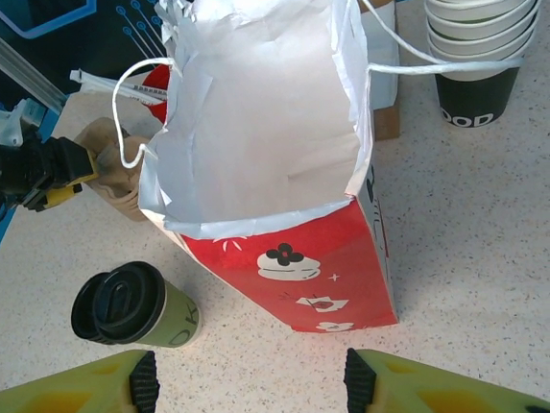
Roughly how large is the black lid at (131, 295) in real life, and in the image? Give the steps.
Real span ≈ 8.5 cm
Edges: (110, 340), (147, 264)
Apparent span = √((147 − 110)² + (340 − 264)²) = 85 px
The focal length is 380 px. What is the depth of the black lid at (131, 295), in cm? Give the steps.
Depth = focal length × real span ÷ apparent span = 380 × 8.5 ÷ 85 = 38.0 cm
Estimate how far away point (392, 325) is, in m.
0.378
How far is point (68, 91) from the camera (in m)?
0.945
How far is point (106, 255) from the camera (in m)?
0.607
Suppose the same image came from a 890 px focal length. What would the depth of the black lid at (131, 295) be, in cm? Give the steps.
Depth = focal length × real span ÷ apparent span = 890 × 8.5 ÷ 85 = 89.0 cm
